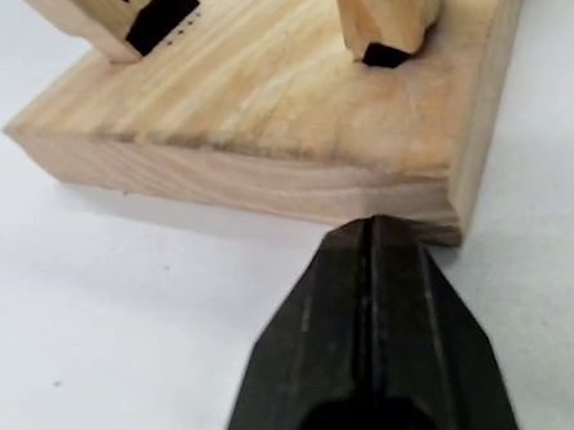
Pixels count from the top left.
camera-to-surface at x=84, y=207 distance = 14cm
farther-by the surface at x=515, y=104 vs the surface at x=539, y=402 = 4cm
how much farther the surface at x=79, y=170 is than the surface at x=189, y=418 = 6cm
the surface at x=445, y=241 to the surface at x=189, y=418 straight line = 7cm
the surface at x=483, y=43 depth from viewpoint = 9cm
